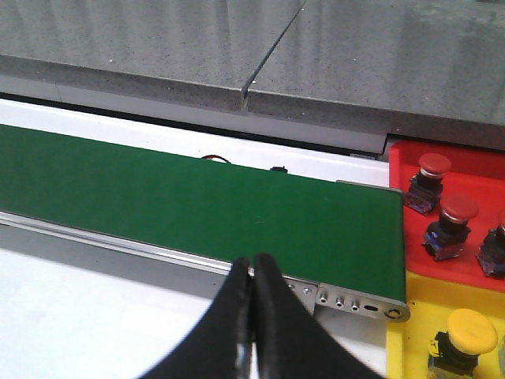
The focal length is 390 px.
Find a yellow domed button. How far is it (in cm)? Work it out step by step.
Position in the image: (472, 333)
Endpoints: (472, 310), (472, 354)
Span in the image = 354 - 310 = 44 px
Actual span ≈ 3.6 cm
Depth = focal length × actual span / span in the image = 390 × 3.6 / 44 = 31.9 cm
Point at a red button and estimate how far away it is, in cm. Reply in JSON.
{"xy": [458, 205], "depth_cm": 42.2}
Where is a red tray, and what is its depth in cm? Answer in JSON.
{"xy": [476, 175], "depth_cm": 57.8}
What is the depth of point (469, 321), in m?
0.320
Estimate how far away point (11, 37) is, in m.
0.749
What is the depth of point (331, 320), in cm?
40.8
